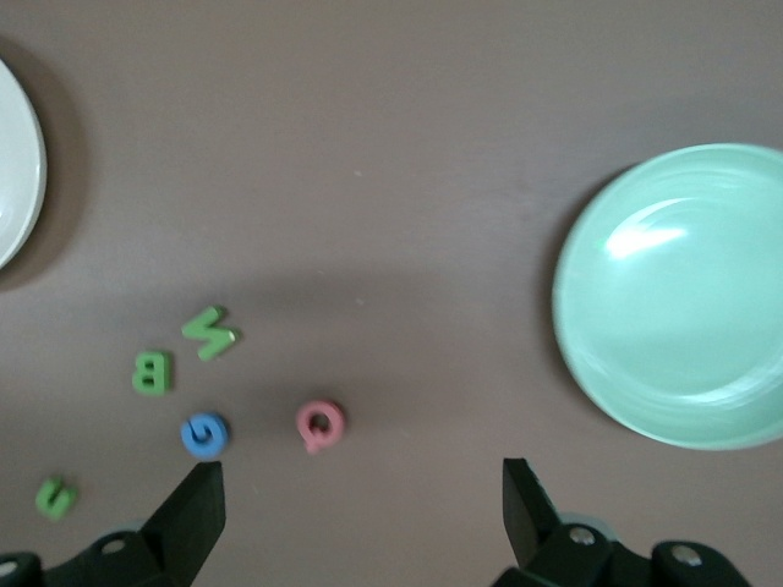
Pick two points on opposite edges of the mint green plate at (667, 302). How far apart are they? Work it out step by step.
True span ≈ 19.0 cm
Opposite edges: (667, 153), (667, 442)
Span in the image = 442 − 153 = 289 px
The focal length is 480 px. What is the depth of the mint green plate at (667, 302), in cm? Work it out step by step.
Distance = focal length × true span / span in the image = 480 × 19.0 / 289 = 31.6 cm
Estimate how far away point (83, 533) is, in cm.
37.0
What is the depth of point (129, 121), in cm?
34.4
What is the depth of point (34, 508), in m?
0.372
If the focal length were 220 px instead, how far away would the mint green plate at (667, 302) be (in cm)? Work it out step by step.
Distance = focal length × true span / span in the image = 220 × 19.0 / 289 = 14.5 cm
